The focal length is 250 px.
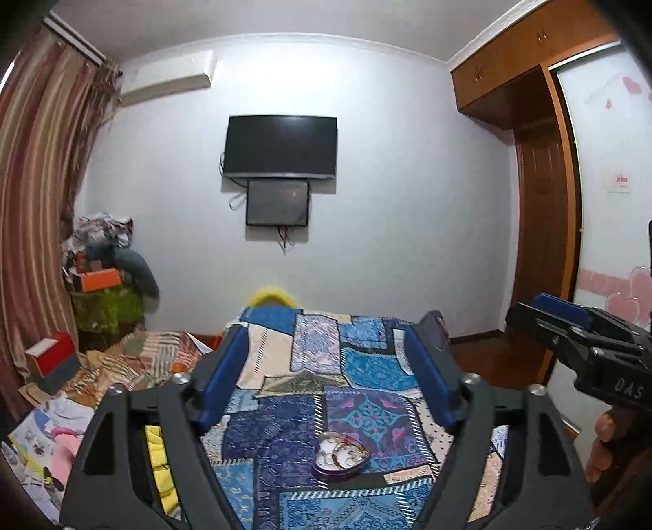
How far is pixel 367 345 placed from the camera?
910 mm

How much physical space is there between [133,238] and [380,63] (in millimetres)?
2344

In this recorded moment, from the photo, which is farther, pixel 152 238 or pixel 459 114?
pixel 459 114

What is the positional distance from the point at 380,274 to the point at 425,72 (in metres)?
1.783

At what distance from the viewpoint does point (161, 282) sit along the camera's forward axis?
5.015ft

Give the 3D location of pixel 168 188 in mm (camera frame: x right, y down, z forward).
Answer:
(-1120, -524, 1451)

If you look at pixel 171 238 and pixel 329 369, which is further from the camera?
pixel 171 238

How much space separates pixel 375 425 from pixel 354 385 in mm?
185

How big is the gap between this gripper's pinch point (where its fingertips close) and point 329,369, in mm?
706

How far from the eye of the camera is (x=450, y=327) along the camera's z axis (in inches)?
75.25

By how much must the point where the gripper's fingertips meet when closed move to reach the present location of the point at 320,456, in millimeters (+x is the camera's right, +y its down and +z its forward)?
(-12, 285, 194)

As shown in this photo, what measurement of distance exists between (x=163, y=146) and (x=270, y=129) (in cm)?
83.1

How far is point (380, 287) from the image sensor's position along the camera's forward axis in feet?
5.769

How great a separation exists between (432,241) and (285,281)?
1108 mm

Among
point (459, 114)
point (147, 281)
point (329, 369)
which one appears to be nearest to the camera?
point (329, 369)

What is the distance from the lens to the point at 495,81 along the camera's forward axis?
1122mm

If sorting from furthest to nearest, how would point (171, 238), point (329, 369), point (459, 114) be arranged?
1. point (459, 114)
2. point (171, 238)
3. point (329, 369)

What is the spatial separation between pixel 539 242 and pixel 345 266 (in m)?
1.660

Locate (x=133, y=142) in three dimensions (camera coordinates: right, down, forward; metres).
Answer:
(-1.506, -0.932, 1.345)

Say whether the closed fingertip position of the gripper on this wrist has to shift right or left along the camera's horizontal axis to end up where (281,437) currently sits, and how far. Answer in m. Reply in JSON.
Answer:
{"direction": "left", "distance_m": 0.086}

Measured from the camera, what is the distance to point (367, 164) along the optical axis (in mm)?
1619

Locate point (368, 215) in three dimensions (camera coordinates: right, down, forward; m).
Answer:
(0.283, -0.321, 1.670)

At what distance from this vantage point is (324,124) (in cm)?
147.5

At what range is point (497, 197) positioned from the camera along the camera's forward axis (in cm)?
179.9

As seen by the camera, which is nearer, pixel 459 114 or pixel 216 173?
pixel 216 173

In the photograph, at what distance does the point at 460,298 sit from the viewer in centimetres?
187.7

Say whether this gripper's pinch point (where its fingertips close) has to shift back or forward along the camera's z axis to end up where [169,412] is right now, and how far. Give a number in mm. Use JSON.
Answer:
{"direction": "back", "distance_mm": 68}
